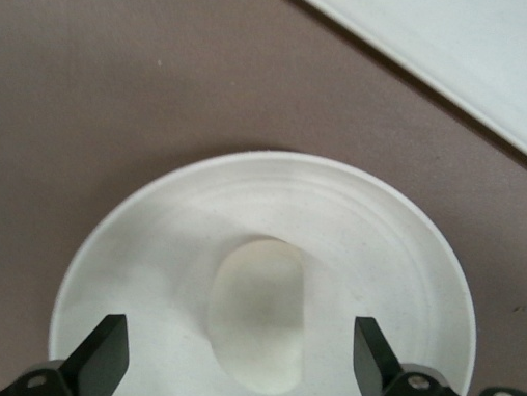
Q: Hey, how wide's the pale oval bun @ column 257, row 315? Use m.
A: It's about 0.05 metres across.
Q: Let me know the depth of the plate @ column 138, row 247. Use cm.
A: Depth: 18 centimetres.
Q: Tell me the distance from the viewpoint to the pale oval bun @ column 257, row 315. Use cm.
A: Its depth is about 19 centimetres.
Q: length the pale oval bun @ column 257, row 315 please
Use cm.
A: 7 centimetres, roughly.
